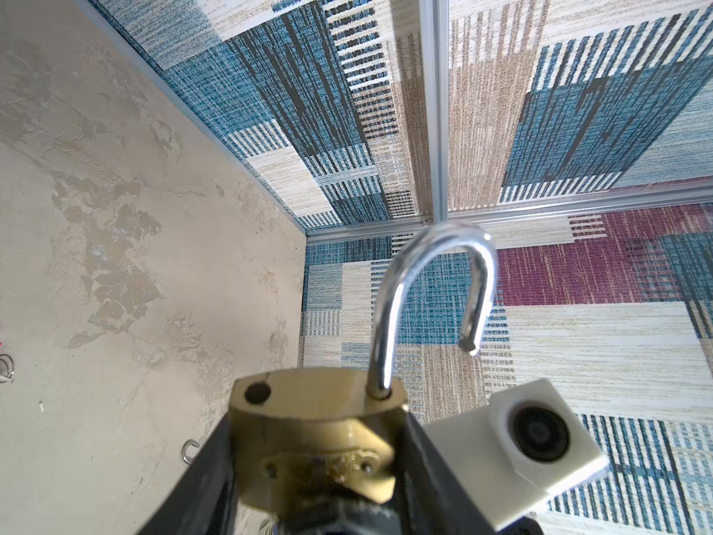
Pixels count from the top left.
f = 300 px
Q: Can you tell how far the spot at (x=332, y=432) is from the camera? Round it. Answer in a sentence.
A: The estimated depth of the spot at (x=332, y=432) from the camera is 7 cm.
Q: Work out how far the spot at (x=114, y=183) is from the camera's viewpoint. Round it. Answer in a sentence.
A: The spot at (x=114, y=183) is at a depth of 33 cm.
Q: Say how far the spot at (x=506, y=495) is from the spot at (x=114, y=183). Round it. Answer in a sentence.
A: A straight line from the spot at (x=506, y=495) to the spot at (x=114, y=183) would be 44 cm long.
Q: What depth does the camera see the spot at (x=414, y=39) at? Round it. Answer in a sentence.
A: Along the camera's viewing axis, the spot at (x=414, y=39) is 40 cm out.
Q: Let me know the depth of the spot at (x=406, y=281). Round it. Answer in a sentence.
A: In this image, the depth of the spot at (x=406, y=281) is roughly 8 cm.
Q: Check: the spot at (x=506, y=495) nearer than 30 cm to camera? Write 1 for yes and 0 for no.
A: 1
